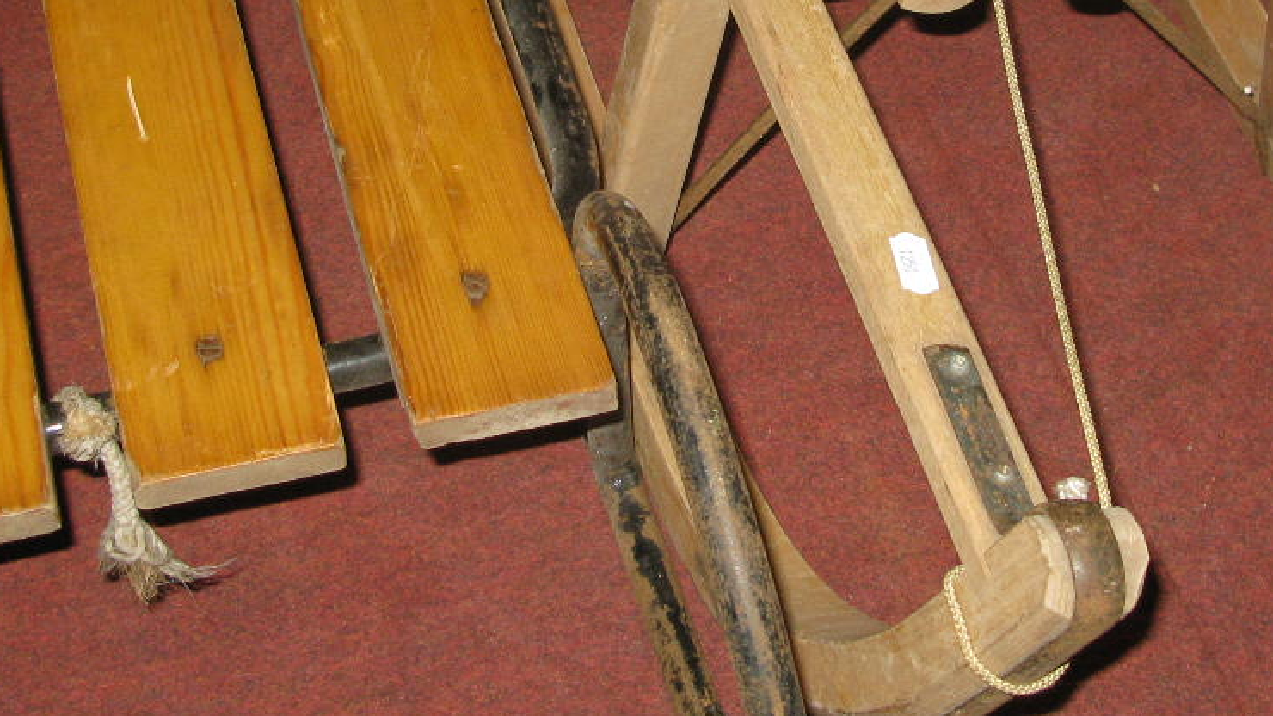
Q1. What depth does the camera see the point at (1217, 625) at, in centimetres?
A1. Roughly 147cm from the viewpoint.

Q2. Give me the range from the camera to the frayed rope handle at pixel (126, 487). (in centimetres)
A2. The frayed rope handle at pixel (126, 487) sits about 116cm away.

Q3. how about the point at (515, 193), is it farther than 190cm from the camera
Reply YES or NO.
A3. NO.

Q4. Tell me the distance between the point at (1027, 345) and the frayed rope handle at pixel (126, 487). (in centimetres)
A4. I get 57cm.

